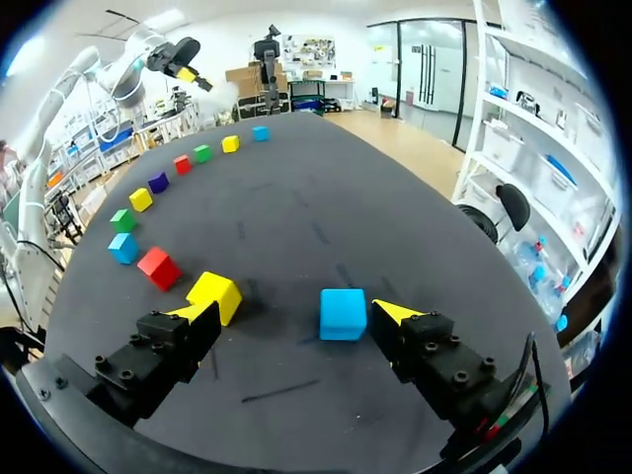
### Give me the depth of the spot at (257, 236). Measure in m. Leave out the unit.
0.230

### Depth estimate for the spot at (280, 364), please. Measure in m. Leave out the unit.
0.129

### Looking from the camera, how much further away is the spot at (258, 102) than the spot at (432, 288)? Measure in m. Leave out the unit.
2.947

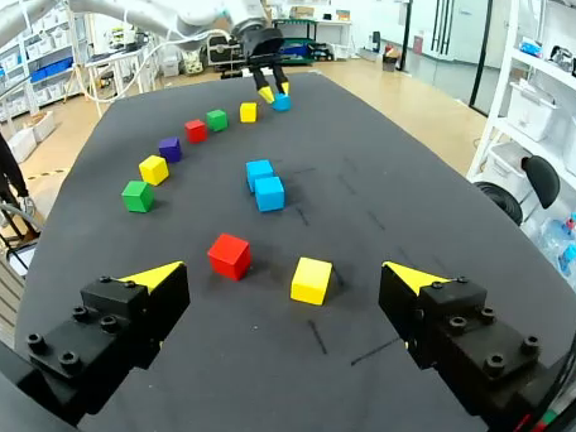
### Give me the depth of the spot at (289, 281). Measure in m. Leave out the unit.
0.260

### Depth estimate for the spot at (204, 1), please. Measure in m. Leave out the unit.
0.453

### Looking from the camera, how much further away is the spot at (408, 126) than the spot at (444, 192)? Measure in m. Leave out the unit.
1.820

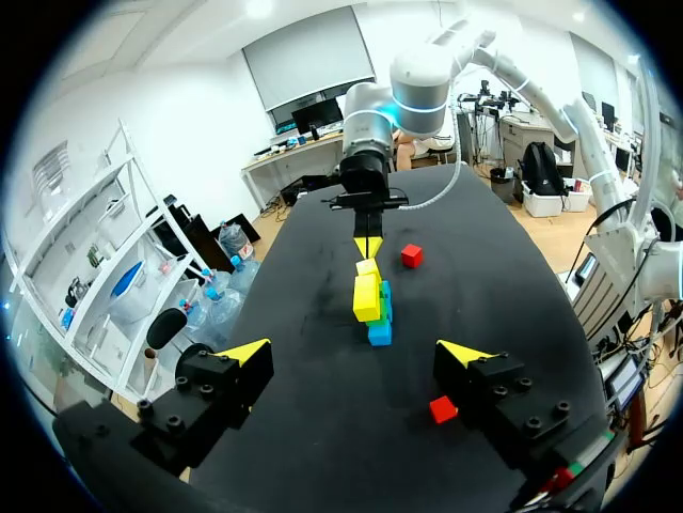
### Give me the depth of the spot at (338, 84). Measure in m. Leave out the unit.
2.480

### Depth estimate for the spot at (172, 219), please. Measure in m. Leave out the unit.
1.182

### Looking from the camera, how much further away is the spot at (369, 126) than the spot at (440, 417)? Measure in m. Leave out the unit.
0.156

